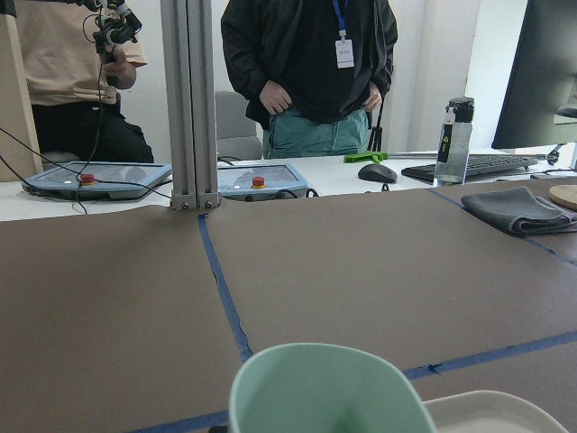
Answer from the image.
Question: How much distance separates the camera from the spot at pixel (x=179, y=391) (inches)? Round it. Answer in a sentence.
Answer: The estimated depth of the spot at pixel (x=179, y=391) from the camera is 11 in.

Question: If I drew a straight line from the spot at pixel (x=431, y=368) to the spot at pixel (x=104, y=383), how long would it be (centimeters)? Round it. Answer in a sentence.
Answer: The spot at pixel (x=104, y=383) lies at a distance from the spot at pixel (x=431, y=368) of about 24 cm.

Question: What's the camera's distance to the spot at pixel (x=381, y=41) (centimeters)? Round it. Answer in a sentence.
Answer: The distance between the lens and the spot at pixel (x=381, y=41) is 130 cm.

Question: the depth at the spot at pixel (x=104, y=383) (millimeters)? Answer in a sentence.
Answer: The distance between the lens and the spot at pixel (x=104, y=383) is 292 mm.

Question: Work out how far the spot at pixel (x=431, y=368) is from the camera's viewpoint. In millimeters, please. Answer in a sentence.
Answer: The estimated depth of the spot at pixel (x=431, y=368) from the camera is 315 mm.

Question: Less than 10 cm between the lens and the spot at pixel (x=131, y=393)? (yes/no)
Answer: No

